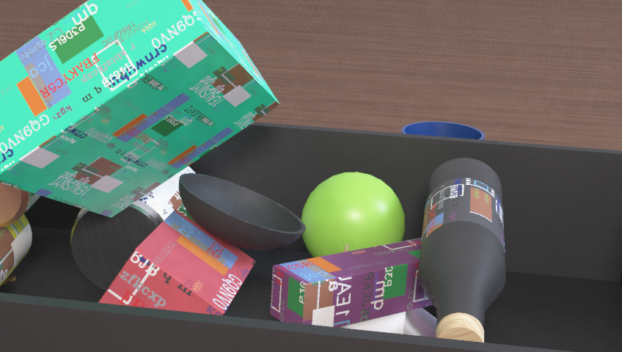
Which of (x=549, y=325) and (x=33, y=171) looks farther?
(x=549, y=325)

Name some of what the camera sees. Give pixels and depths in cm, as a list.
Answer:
- bowl (239,207): 83.8 cm
- bottle (463,246): 72.6 cm

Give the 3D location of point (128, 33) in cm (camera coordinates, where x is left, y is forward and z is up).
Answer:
(11.0, 65.4, 8.6)

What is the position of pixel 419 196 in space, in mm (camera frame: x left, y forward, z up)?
(-96, 956, -19)

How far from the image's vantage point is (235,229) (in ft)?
2.47

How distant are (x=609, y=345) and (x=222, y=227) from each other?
318mm

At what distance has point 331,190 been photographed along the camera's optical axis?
2.779 feet

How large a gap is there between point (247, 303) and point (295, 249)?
121mm

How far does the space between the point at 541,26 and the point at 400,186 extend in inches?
50.74

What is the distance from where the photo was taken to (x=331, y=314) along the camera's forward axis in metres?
0.78

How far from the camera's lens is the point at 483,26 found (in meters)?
2.13

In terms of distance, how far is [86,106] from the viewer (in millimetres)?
652

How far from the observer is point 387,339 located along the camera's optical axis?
57.5 centimetres

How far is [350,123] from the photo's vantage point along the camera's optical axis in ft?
4.66

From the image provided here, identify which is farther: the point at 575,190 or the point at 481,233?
the point at 575,190

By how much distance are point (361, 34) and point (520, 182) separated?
109.9 cm

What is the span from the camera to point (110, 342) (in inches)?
23.60

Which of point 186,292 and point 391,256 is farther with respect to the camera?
point 391,256
